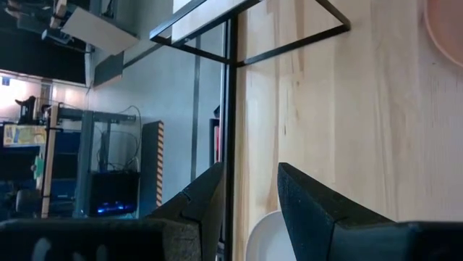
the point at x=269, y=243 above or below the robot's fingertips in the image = below
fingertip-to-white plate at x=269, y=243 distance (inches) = 11.9
